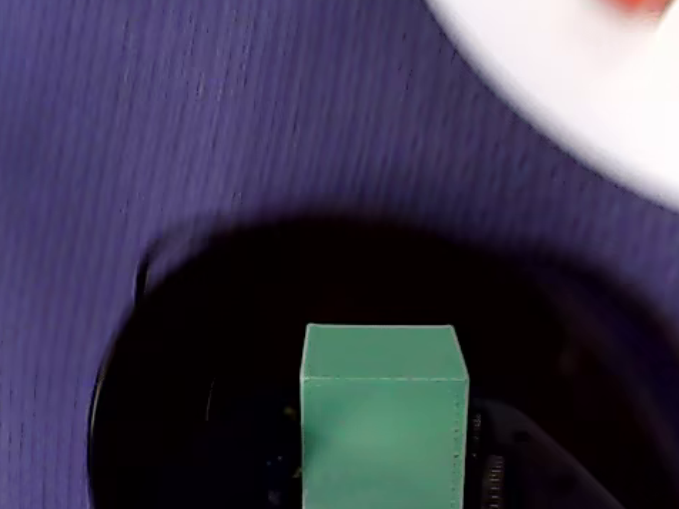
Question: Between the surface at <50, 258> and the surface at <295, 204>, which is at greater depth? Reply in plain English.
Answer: The surface at <50, 258>, it's more distant.

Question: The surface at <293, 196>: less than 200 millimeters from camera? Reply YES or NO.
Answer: NO

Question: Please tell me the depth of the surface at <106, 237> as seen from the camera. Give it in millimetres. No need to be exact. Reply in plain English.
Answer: Close to 326 millimeters.

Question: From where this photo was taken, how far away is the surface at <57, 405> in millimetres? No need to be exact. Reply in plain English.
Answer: It's roughly 342 millimeters from the lens.

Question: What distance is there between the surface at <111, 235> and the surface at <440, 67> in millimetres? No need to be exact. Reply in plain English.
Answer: approx 160 millimeters

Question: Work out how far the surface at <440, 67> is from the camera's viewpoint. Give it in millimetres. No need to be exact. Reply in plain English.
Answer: The surface at <440, 67> sits about 250 millimeters away.

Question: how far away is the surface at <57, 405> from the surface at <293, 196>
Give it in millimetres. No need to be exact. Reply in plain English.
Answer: approx 159 millimeters

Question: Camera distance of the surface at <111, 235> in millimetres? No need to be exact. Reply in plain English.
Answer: Roughly 325 millimeters from the viewpoint.

